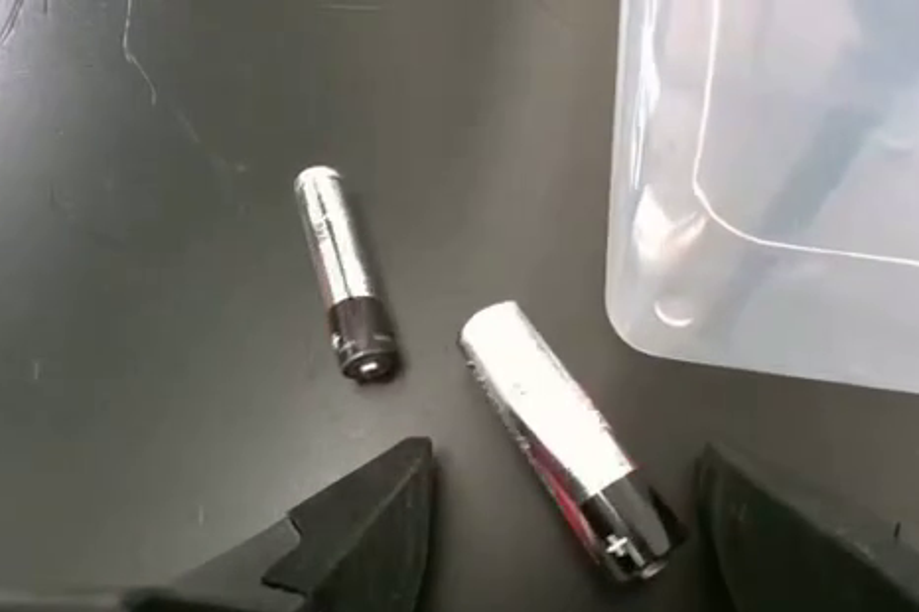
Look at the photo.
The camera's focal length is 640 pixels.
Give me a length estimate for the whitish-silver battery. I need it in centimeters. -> 5 centimeters
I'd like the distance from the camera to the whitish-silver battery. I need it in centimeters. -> 10 centimeters
